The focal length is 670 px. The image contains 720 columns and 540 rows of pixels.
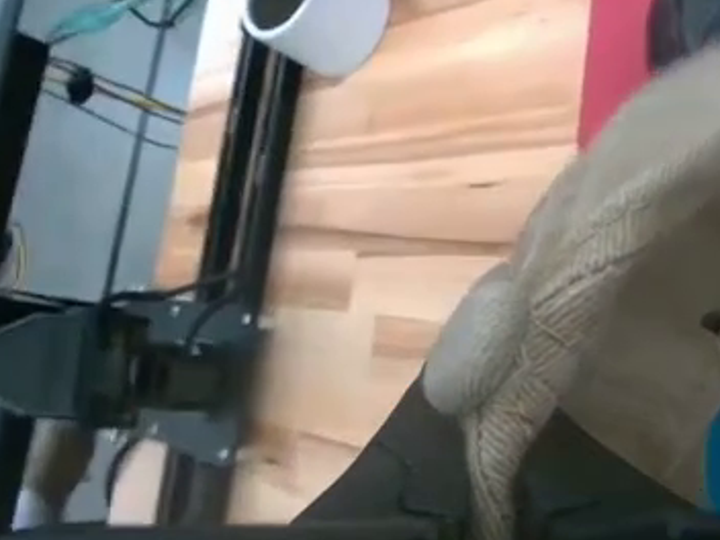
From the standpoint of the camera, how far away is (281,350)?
1.764 feet

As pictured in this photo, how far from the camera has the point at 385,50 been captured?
20.57 inches

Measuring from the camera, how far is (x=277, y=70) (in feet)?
1.938

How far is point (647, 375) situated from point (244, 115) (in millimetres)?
547

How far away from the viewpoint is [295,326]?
532mm

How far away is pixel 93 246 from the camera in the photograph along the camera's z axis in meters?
2.678

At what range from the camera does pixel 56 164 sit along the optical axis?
3.034m

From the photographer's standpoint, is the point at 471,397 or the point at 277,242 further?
the point at 277,242

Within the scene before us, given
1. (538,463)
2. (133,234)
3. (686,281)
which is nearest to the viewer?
(538,463)

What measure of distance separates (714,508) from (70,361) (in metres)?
0.393

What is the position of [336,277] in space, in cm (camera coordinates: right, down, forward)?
(-1.7, 0.5, 50.9)

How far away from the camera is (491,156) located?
0.431m

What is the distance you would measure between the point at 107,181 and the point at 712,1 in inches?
107.13

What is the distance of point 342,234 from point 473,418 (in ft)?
1.447

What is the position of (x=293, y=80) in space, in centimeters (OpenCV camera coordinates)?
(-5.7, -16.6, 58.6)

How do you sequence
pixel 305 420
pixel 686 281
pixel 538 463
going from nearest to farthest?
pixel 538 463, pixel 686 281, pixel 305 420

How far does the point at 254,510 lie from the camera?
0.523 metres

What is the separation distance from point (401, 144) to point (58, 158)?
2.915 meters

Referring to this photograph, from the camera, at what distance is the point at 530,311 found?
75 mm

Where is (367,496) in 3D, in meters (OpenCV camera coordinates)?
(0.001, 0.021, 0.062)

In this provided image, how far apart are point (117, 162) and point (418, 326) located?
2479 millimetres

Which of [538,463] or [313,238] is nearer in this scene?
[538,463]

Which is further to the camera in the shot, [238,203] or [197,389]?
[238,203]
